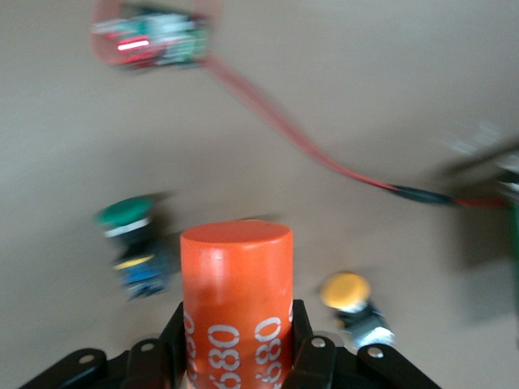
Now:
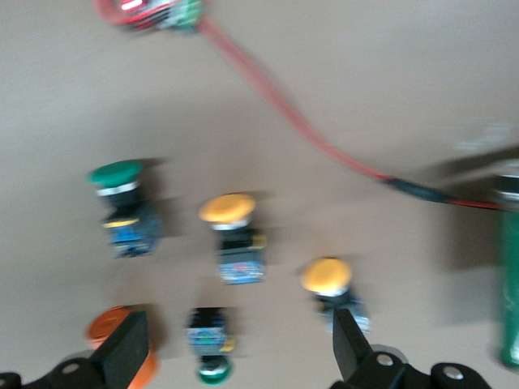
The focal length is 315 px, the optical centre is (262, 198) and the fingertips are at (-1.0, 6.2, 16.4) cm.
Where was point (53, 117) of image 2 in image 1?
[58, 160]
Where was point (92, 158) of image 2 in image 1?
[99, 198]
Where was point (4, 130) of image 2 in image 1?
[6, 178]
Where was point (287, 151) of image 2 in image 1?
[296, 171]
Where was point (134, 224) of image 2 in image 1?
[146, 262]
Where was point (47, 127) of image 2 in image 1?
[51, 171]
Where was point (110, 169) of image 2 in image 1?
[118, 208]
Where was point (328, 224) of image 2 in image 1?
[341, 238]
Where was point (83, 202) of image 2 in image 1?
[92, 245]
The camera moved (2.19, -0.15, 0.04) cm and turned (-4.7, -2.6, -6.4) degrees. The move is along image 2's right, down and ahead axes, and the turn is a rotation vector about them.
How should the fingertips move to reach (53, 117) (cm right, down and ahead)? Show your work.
Same point in image 1: (58, 160)
Lens distortion: small
With the camera's turn undone = (58, 160) rotated by (4.7, 2.6, 6.4) degrees = (81, 113)
Disparity in x = 81 - 53 = 28 px
Pixels from centre = 81 - 262 = -181 px
Depth = (focal length * move right - pixels from centre * move ahead) / disparity = (315 * 2.19 - (-181) * 0.04) / 28 = (689.85 - (-7.24)) / 28 = 697.09 / 28 = 24.9 cm
Right of the camera = (x - centre x) * depth / focal length = (53 - 262) * 24.9 / 315 = -16.5 cm
Down from the camera = (y - centre y) * depth / focal length = (117 - 198) * 24.9 / 315 = -6.4 cm
Offset = (right, down, depth) - fingertips = (-16.5, -6.4, 24.9) - (-1.0, 6.2, 16.4) = (-15.5, -12.6, 8.5) cm
Between the fingers? no
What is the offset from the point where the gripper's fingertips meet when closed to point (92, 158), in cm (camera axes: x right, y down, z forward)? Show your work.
Same point in image 1: (99, 198)
Lens distortion: small
With the camera's turn undone = (99, 198) rotated by (4.7, 2.6, 6.4) degrees = (118, 155)
Disparity in x = 118 - 92 = 26 px
Pixels from centre = 118 - 262 = -144 px
Depth = (focal length * move right - pixels from centre * move ahead) / disparity = (315 * 2.19 - (-144) * 0.04) / 26 = (689.85 - (-5.76)) / 26 = 695.61 / 26 = 26.8 cm
Right of the camera = (x - centre x) * depth / focal length = (92 - 262) * 26.8 / 315 = -14.5 cm
Down from the camera = (y - centre y) * depth / focal length = (158 - 198) * 26.8 / 315 = -3.4 cm
Offset = (right, down, depth) - fingertips = (-14.5, -3.4, 26.8) - (-1.0, 6.2, 16.4) = (-13.5, -9.6, 10.4) cm
Between the fingers? no
